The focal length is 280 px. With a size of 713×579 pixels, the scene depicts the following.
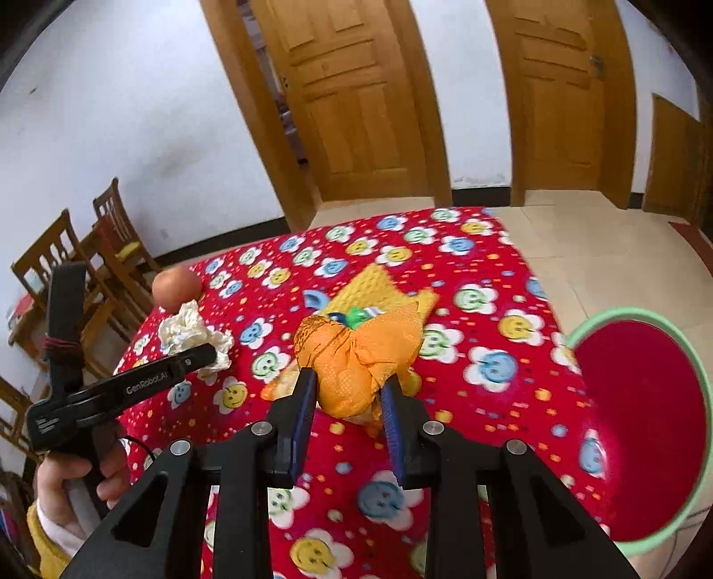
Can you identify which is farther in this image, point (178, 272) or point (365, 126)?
point (365, 126)

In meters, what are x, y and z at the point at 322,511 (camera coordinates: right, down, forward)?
(-0.017, 0.130, 0.137)

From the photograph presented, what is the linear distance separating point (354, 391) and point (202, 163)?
1776 millimetres

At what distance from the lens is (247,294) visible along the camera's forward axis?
0.328 m

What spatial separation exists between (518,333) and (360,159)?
1.638 m

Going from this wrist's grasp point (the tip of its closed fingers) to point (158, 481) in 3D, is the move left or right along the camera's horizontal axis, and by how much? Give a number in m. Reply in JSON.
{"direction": "left", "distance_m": 0.051}

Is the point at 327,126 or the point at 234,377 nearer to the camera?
the point at 234,377

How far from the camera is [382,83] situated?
1117 mm

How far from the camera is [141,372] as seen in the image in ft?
0.398

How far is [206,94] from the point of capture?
1010 millimetres

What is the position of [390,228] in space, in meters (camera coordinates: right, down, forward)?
(0.052, -0.099, 0.346)

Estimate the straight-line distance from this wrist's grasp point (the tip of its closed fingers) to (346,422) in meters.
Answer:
0.069

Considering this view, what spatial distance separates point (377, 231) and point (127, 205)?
2294 millimetres

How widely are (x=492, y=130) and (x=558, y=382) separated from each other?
1378mm

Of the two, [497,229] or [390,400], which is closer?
[390,400]

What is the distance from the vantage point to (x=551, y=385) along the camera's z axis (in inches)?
5.91

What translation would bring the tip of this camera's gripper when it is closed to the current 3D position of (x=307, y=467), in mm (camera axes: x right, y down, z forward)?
(-30, 74, 33)

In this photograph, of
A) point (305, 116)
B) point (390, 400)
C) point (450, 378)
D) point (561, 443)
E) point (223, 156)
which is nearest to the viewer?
point (390, 400)

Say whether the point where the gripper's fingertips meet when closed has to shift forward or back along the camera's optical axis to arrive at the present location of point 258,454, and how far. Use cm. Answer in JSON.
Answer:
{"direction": "back", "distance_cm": 6.4}

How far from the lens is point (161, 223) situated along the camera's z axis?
5.556ft

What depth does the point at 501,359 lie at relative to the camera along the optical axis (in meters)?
0.179

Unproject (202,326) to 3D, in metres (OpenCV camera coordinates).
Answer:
(-0.134, 0.019, 0.222)

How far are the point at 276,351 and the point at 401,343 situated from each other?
0.510 feet

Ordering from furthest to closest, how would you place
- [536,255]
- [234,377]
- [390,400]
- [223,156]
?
1. [223,156]
2. [536,255]
3. [234,377]
4. [390,400]

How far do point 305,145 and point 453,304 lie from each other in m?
1.755

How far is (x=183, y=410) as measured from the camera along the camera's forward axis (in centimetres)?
22.1

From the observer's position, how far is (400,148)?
4.540 feet
